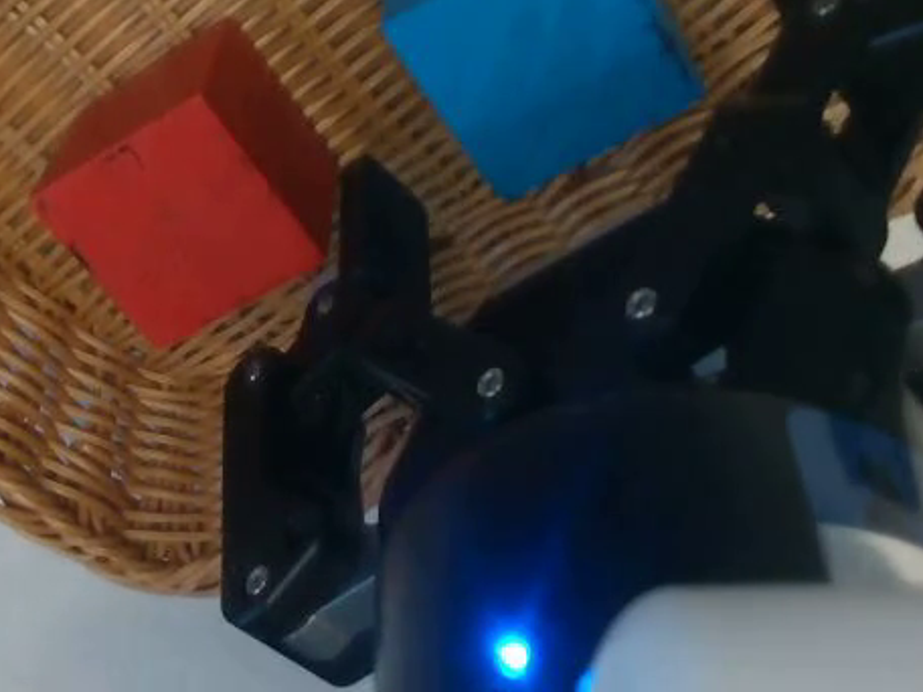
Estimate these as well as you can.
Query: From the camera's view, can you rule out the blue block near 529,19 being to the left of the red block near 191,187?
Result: yes
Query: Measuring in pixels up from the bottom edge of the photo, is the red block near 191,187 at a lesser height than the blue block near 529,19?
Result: yes
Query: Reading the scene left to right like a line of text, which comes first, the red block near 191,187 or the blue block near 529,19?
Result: the red block
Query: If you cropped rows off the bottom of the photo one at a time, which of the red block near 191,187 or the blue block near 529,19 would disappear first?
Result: the red block
